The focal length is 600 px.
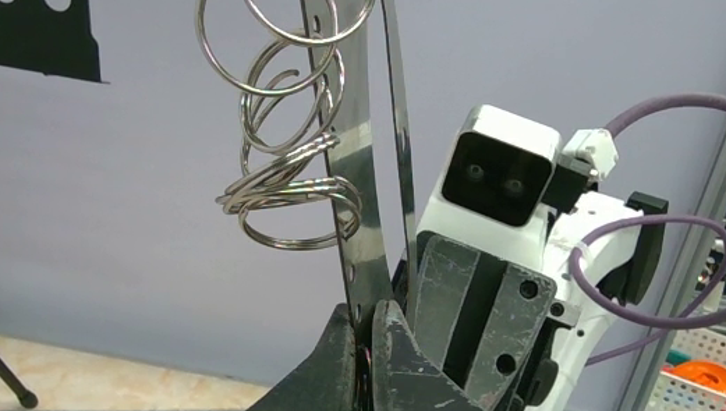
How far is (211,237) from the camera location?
33.49 inches

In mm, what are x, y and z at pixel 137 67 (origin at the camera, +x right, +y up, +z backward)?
(-291, 177, -786)

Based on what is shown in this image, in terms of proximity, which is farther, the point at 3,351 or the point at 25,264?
the point at 25,264

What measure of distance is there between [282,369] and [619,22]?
0.657m

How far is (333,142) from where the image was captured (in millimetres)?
130

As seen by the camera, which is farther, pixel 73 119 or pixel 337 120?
pixel 73 119

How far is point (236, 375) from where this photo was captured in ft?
2.998

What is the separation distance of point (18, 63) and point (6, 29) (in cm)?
2.6

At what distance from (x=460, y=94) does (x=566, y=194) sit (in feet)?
1.685

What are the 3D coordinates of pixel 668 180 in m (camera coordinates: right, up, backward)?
(0.390, 0.032, -0.764)

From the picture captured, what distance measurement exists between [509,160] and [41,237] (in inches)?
32.48

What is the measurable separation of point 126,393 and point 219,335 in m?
0.157

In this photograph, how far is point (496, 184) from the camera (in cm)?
25.7

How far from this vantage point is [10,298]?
91.5 centimetres

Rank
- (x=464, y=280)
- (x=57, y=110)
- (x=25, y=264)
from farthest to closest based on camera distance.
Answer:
(x=25, y=264) → (x=57, y=110) → (x=464, y=280)

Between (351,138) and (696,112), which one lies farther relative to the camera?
(696,112)

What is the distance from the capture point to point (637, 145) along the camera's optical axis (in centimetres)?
75.4

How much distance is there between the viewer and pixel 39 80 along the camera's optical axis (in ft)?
2.637

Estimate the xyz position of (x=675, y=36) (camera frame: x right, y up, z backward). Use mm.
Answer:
(367, 198, -710)

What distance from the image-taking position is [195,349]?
2.977 feet

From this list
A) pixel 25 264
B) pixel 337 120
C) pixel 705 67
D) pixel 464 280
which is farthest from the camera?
pixel 25 264

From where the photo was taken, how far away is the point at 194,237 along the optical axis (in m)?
0.853

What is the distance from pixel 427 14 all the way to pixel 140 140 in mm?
411
